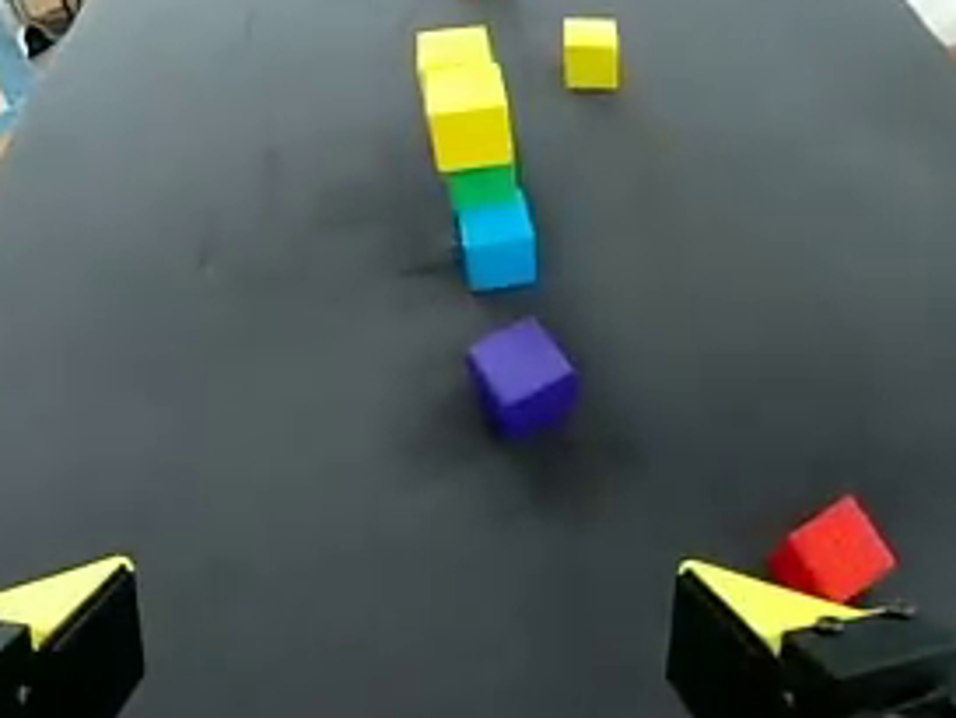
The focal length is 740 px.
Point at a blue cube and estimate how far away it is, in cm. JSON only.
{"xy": [495, 232], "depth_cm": 31.0}
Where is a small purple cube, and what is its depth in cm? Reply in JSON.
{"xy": [527, 383], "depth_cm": 26.4}
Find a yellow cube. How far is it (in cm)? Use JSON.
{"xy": [463, 96], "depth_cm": 27.6}
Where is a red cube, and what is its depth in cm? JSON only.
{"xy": [831, 558], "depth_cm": 20.3}
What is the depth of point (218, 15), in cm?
53.7
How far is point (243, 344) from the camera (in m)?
0.333
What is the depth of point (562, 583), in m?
0.244
